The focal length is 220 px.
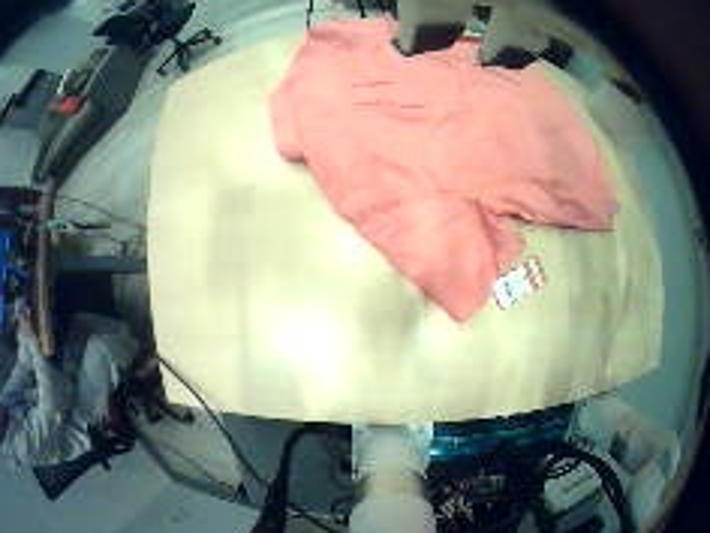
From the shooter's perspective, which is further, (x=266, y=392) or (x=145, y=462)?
(x=145, y=462)

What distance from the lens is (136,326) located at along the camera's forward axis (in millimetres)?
1065

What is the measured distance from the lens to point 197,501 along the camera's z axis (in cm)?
74.3

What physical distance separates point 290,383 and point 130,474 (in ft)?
7.038

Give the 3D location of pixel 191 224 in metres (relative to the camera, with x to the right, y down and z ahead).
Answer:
(-0.267, -0.086, 0.323)

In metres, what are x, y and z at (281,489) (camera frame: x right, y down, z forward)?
(-0.080, 0.268, 0.175)

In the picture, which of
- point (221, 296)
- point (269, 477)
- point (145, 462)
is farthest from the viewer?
point (145, 462)

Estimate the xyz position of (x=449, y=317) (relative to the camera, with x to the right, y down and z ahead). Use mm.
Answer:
(125, 61, 284)

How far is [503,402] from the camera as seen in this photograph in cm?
26.5

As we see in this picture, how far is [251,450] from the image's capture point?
1.396ft

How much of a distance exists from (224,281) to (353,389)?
0.829ft

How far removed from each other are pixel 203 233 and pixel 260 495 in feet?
2.435

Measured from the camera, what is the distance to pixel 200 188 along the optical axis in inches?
12.94

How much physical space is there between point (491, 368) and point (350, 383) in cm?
20.2

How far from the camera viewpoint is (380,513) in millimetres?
127

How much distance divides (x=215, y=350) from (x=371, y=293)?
0.261 m

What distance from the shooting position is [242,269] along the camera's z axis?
307 millimetres

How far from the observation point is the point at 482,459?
0.303m

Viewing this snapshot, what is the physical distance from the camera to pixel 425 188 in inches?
11.42

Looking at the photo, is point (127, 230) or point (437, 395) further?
point (127, 230)

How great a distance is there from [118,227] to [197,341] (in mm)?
1854

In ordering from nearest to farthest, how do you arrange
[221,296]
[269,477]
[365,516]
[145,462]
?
[365,516], [221,296], [269,477], [145,462]
